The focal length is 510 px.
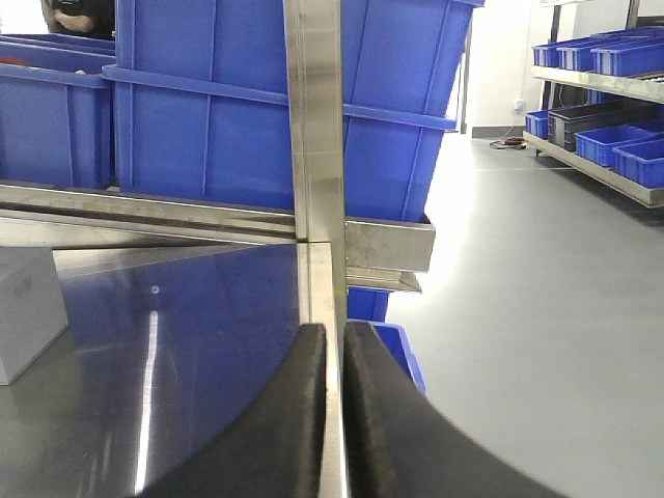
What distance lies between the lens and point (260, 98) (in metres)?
0.675

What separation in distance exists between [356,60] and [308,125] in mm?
137

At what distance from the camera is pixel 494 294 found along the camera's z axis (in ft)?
7.381

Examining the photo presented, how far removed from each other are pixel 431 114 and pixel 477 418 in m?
1.121

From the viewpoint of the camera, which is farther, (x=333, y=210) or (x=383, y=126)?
(x=383, y=126)

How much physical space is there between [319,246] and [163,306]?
21.3cm

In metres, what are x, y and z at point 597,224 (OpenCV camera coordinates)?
(1.543, -0.044, 3.009)

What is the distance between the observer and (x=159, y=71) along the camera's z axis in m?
0.682

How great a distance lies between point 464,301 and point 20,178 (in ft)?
5.951

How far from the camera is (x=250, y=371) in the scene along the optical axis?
40.4 cm

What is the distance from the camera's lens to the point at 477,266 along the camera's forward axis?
2533mm

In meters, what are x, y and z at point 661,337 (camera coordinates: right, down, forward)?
(1.201, 0.385, 1.886)

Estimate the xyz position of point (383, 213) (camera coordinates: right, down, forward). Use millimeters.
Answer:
(77, -28, 760)

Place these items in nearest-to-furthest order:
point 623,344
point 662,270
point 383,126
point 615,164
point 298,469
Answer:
point 298,469
point 383,126
point 623,344
point 662,270
point 615,164

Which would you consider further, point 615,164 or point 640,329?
point 615,164

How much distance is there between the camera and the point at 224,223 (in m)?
0.703

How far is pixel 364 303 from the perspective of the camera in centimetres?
140.4

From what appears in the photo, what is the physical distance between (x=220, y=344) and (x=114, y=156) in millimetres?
440

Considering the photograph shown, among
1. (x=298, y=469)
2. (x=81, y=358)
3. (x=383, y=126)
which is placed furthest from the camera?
(x=383, y=126)

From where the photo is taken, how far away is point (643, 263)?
8.184ft

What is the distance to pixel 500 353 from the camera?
6.006 feet

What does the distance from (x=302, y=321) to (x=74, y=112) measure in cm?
45.9

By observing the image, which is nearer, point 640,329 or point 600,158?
point 640,329
